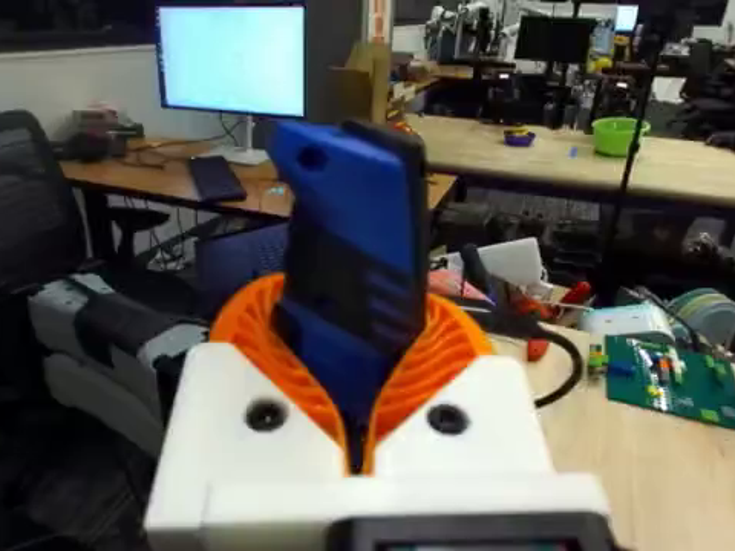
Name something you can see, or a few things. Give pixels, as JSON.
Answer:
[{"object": "screwdriver", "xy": [352, 276]}]

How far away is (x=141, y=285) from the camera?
5.943 feet

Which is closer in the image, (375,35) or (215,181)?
(215,181)

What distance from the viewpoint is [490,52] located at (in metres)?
4.088

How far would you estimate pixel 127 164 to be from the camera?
1920 mm

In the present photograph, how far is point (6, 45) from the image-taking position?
2049 mm

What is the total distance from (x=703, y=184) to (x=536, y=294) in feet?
4.122

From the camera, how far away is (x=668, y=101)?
630.1cm

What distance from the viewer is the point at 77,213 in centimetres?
184.9

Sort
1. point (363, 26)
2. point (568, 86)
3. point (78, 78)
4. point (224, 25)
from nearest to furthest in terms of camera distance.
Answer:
point (224, 25)
point (78, 78)
point (363, 26)
point (568, 86)

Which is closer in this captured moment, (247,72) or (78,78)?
(247,72)

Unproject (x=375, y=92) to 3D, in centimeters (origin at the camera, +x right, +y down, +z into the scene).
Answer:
(3.3, -75.0, 228.4)

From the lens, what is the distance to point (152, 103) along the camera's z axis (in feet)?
8.892

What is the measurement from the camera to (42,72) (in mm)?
2142

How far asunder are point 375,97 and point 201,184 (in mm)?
921

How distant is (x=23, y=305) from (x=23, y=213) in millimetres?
1422

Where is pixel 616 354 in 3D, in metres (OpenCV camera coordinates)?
(0.343, 0.109, 0.794)

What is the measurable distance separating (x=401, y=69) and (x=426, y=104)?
33.8 centimetres
